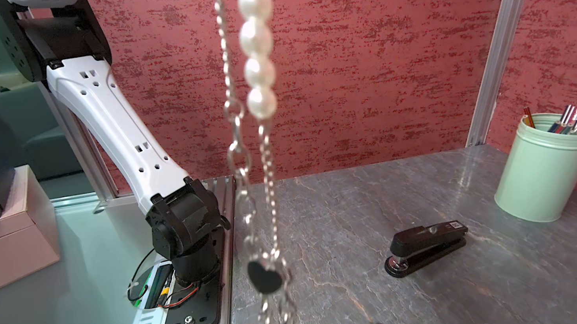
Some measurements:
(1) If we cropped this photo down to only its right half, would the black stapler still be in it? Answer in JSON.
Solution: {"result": "yes"}
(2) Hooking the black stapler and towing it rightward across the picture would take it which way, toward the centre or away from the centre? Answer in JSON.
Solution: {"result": "away from the centre"}
